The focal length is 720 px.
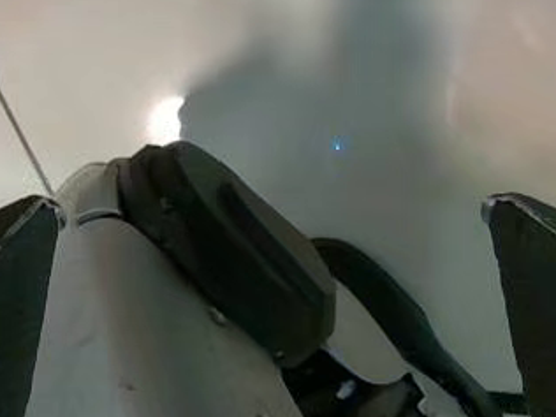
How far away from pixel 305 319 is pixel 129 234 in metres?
0.065

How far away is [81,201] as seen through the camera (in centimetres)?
26.4

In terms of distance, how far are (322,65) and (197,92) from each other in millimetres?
93

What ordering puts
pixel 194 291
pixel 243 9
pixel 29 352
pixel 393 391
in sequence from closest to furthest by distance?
1. pixel 29 352
2. pixel 194 291
3. pixel 393 391
4. pixel 243 9

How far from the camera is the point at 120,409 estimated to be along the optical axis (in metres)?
0.148

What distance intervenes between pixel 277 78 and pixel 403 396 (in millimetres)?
249

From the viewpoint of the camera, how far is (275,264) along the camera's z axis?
23.3 centimetres

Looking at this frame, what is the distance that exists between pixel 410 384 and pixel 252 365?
0.179 metres

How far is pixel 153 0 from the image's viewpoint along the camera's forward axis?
505mm

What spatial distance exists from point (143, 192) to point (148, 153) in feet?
0.082

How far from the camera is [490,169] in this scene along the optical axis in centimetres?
53.3

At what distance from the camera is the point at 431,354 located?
0.524m

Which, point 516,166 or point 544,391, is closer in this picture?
point 544,391

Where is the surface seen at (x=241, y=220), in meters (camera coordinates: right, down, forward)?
(-0.012, 0.004, 0.238)

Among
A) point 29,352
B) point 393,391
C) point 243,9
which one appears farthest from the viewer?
point 243,9

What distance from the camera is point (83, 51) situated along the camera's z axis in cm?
51.3

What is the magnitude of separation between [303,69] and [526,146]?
0.171 metres

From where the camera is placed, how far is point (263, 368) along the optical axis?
221 mm

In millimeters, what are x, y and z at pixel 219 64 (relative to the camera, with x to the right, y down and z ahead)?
(-43, -105, 515)

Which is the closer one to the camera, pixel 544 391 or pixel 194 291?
pixel 544 391

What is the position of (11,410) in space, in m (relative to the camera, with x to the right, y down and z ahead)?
(-0.033, 0.025, 0.088)

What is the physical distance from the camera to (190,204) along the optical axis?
23.7cm

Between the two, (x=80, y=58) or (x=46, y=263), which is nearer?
(x=46, y=263)
